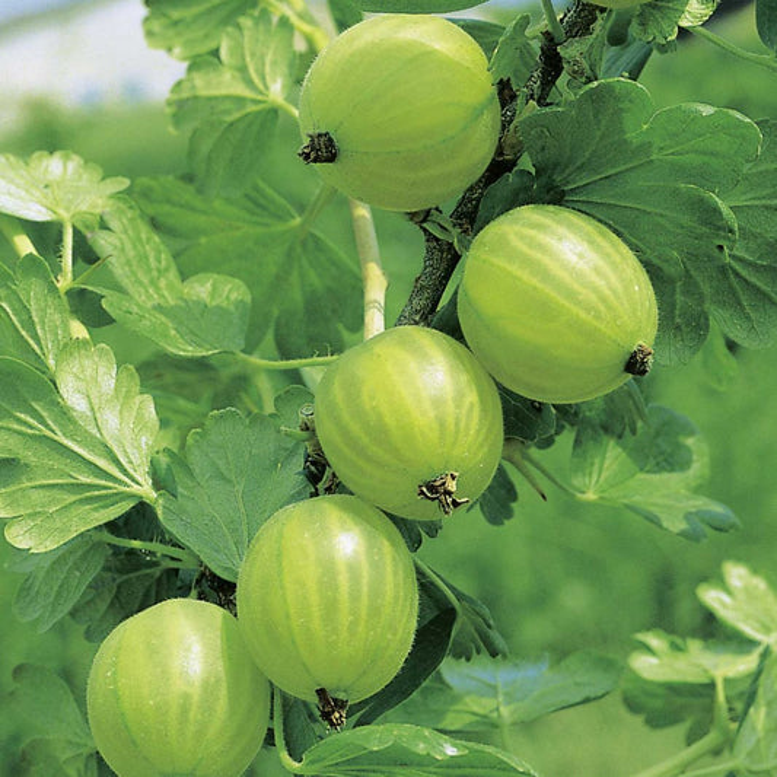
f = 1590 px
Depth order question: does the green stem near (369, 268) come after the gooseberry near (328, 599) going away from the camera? Yes
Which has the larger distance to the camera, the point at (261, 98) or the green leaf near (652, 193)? point at (261, 98)
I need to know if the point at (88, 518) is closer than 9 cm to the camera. No
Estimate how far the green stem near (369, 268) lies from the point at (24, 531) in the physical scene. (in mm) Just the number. 63
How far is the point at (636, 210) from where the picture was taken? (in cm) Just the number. 18.8
